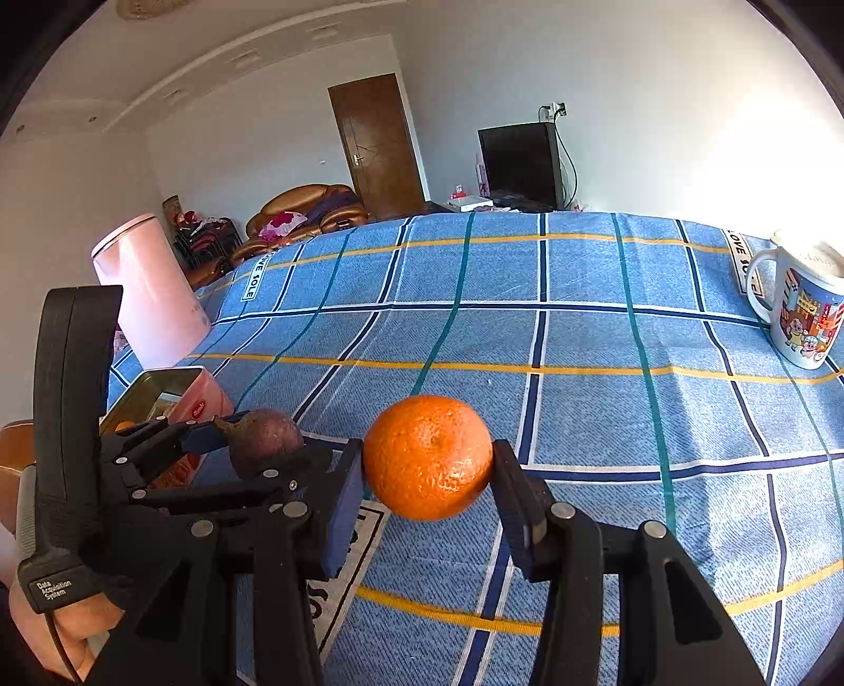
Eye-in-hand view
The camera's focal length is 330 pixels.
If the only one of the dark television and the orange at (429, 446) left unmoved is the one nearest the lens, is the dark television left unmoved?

no

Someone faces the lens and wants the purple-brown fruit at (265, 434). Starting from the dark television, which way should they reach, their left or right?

right

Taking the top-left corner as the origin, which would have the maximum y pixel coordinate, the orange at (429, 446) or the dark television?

the orange

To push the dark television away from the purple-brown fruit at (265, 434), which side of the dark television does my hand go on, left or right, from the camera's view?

left

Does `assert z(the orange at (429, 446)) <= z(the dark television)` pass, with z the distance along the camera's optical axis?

yes

